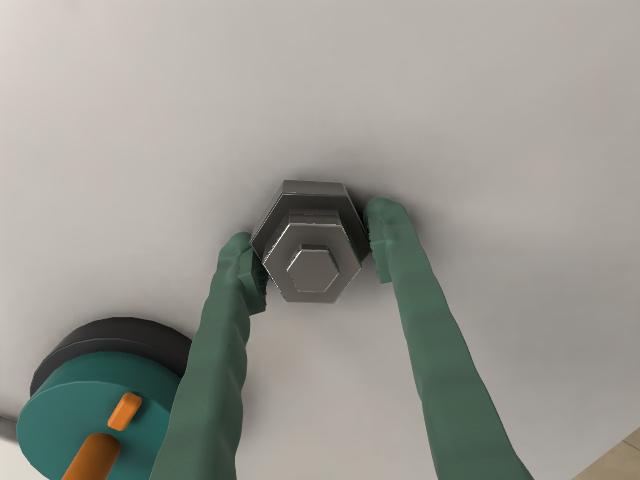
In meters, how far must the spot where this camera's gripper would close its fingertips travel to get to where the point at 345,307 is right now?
0.04

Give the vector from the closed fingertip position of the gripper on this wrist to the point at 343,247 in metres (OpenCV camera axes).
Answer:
(0.011, 0.002, -0.037)

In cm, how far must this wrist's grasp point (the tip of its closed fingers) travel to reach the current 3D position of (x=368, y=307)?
4.9

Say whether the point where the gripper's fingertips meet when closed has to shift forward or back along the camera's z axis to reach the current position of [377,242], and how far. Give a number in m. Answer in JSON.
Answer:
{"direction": "back", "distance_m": 0.038}

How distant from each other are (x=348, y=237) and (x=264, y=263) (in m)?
0.03

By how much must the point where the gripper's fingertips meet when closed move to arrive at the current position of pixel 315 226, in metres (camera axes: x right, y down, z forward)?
(0.001, -0.006, -0.040)

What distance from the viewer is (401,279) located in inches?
4.39

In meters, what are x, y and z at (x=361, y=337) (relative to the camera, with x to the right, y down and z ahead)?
(0.022, 0.053, 0.201)

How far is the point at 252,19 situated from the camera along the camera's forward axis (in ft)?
0.47

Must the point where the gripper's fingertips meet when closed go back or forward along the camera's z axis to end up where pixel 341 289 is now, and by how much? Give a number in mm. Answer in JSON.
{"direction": "back", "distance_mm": 30}

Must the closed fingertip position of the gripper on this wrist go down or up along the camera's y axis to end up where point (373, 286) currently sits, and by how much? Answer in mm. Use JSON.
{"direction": "down", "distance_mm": 23}

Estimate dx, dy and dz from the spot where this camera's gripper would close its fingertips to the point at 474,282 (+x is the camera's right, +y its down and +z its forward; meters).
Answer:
(0.081, 0.021, 0.018)

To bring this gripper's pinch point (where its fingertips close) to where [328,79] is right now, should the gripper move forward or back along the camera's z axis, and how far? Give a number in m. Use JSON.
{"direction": "back", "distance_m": 0.022}

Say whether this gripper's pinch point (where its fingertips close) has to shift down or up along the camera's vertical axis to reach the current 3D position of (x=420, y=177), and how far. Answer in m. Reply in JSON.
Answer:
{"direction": "up", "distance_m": 0.029}

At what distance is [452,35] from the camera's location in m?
0.15

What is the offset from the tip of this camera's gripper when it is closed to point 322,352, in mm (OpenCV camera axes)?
(4, 61, 31)

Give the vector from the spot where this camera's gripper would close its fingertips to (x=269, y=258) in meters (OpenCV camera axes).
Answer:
(-0.016, 0.006, -0.036)

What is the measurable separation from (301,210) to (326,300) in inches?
1.43

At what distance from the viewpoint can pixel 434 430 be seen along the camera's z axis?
0.212 feet

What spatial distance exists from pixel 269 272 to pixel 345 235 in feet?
0.10
